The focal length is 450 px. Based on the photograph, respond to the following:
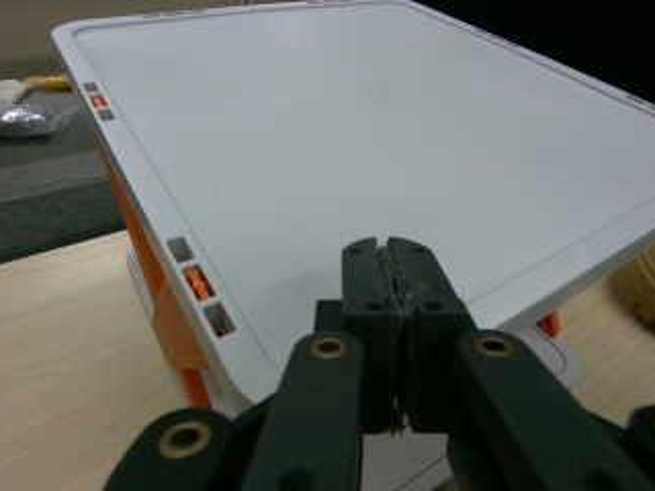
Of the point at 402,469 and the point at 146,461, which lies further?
the point at 402,469

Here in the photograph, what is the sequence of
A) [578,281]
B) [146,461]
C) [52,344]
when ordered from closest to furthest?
[146,461]
[578,281]
[52,344]

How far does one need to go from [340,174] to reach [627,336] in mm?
298

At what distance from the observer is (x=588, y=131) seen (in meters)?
0.192

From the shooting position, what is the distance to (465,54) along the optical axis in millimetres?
252

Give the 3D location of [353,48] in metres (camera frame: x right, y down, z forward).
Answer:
(0.014, -0.110, 0.246)

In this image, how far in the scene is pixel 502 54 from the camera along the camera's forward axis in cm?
25.7

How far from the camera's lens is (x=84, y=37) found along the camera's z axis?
0.229 meters

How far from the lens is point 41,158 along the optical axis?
4.961ft

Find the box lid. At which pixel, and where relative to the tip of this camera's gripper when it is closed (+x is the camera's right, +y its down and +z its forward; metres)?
(406, 154), offset (0.015, -0.042, 0.055)

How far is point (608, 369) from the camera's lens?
30.5 cm

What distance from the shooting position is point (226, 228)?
0.130 m

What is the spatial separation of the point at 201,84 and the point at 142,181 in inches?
3.08

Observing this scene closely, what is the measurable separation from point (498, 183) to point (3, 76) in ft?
4.815

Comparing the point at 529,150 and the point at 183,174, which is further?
the point at 529,150

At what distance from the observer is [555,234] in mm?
138

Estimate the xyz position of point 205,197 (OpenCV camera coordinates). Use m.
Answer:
(-0.037, -0.015, 0.139)

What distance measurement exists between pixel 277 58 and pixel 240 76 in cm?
3.0
